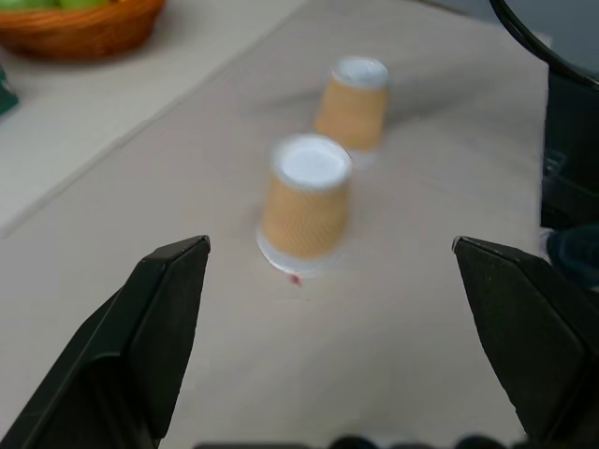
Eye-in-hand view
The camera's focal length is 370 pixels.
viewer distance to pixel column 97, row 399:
2.3 inches.
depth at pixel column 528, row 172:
14.7 inches.
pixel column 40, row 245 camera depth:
11.0 inches.
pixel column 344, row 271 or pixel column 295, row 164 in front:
Pixel column 295, row 164.
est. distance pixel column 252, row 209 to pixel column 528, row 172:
11.2 inches.
